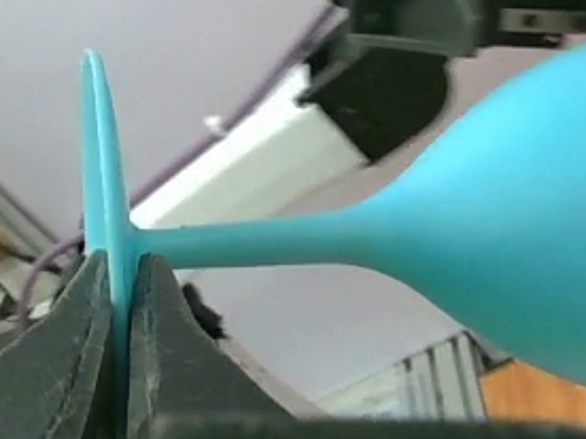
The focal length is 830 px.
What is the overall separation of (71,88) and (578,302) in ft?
2.346

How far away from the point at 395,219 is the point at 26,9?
0.681m

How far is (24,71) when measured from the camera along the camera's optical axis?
78.9 cm

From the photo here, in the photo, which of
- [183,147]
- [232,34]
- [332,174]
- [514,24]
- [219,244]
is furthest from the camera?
[183,147]

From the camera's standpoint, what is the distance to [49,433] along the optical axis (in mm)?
70

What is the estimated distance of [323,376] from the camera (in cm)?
100.7

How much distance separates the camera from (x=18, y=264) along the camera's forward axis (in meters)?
0.935

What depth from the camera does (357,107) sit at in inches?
16.88

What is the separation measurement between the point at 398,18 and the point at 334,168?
149 mm

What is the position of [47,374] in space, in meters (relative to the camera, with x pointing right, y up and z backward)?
(-0.026, -0.017, -0.087)

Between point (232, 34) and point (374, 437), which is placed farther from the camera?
point (232, 34)

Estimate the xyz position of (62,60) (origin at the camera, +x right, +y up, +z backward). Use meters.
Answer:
(-0.226, 0.156, -0.783)

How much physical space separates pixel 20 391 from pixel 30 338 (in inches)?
0.69

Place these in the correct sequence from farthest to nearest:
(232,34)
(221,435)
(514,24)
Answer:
1. (232,34)
2. (514,24)
3. (221,435)

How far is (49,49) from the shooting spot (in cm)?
77.5

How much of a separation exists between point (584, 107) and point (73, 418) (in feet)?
0.385

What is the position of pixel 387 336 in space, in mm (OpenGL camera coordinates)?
(103, -131, -972)

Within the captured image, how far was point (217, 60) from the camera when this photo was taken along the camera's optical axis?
78.2cm

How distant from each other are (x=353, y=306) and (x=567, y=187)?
2.634 feet

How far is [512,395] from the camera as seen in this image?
34.07 inches

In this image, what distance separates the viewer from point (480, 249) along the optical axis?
0.513 feet

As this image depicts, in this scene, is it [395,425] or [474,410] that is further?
[474,410]

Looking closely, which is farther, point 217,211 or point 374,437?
point 217,211
